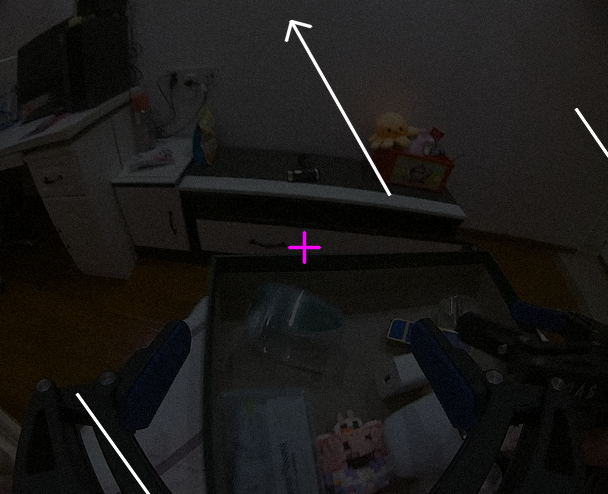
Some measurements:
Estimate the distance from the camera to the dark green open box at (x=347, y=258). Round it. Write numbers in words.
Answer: twenty-one centimetres
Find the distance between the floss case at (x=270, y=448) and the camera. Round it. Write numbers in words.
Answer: twelve centimetres
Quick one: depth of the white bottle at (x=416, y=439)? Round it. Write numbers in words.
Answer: eleven centimetres
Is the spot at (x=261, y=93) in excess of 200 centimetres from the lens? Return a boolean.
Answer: false
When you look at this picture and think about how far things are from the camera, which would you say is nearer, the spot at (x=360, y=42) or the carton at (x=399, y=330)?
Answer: the carton at (x=399, y=330)
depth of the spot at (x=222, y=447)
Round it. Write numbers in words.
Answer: twelve centimetres
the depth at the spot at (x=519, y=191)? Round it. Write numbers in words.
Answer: one hundred thirty-three centimetres
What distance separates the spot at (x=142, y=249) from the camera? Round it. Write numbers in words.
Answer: one hundred eight centimetres
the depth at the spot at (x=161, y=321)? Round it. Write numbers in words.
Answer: ninety-two centimetres
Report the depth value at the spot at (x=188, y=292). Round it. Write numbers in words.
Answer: one hundred three centimetres
